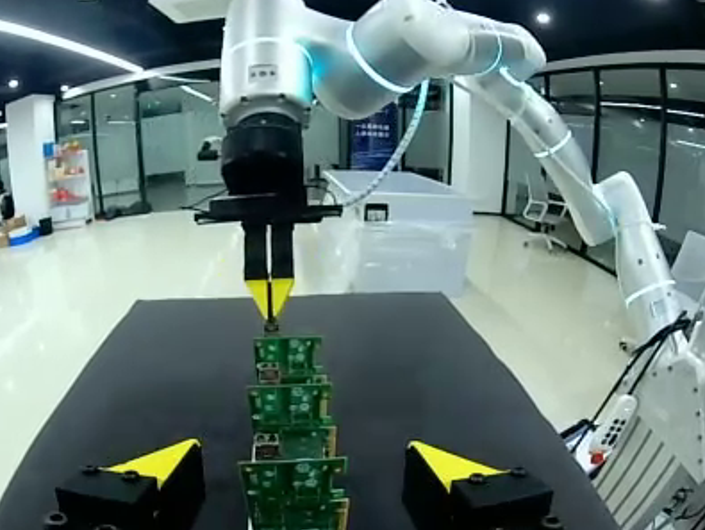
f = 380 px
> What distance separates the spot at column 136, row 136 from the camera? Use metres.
4.81
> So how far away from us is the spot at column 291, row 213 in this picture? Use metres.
0.34
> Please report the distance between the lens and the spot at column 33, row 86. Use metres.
3.79
